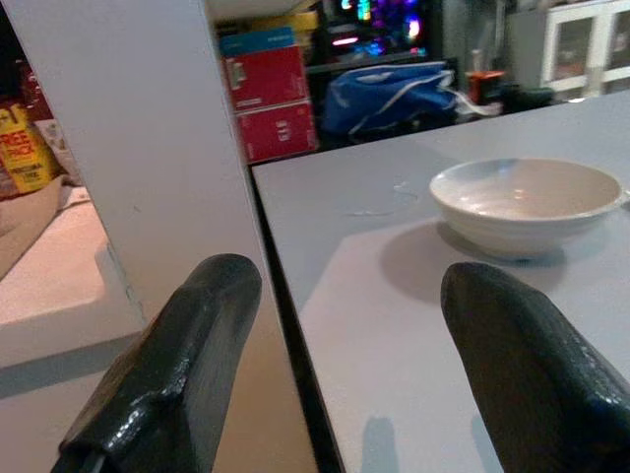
* **camera range to the spot at (48, 58):** 20.4 cm.
* **camera depth of the white pillar at (129, 148):** 22.9 cm.
* **depth to the spot at (220, 243):** 26.5 cm.
